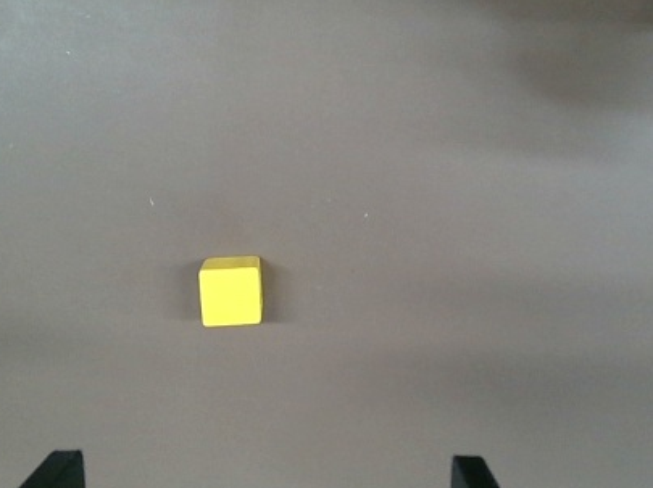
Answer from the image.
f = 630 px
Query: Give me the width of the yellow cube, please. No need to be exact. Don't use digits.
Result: Fifty-two millimetres.
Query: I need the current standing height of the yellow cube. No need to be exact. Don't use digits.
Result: Fifty-one millimetres.
